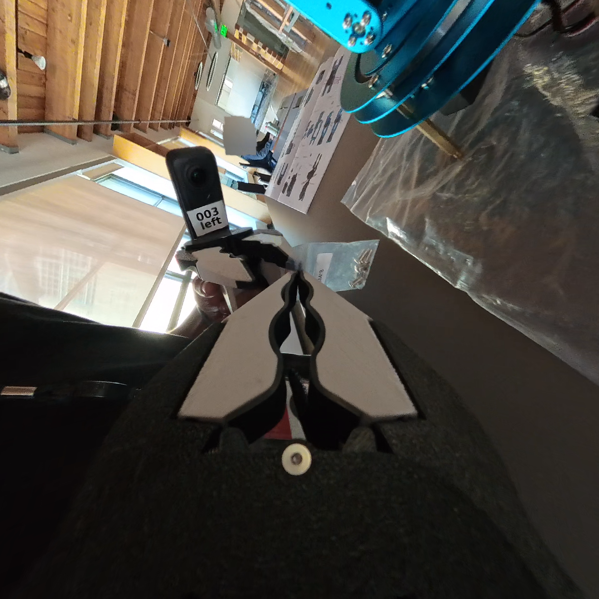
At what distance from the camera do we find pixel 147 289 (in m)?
2.115

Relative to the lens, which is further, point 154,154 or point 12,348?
point 154,154

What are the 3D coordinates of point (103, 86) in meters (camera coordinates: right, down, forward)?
(-3.185, -3.465, 4.089)

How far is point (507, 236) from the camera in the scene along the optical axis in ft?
0.406

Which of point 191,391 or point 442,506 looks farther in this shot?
point 191,391

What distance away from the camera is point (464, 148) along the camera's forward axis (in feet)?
0.529

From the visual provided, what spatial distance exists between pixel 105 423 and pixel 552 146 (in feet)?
1.106

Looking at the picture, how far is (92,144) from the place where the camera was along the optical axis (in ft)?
12.776

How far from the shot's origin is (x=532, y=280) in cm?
11.0

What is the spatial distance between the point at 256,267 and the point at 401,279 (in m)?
0.130

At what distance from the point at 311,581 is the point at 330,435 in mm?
155

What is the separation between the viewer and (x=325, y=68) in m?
0.504

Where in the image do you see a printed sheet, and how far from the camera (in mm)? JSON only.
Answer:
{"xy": [311, 136], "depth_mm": 473}

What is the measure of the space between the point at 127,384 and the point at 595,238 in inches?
12.71

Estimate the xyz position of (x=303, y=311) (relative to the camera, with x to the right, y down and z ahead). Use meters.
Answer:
(0.004, 0.013, 0.289)

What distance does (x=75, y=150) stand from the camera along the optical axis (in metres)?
3.438

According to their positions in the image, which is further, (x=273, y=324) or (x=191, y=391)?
(x=273, y=324)

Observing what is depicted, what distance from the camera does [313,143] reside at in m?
0.451
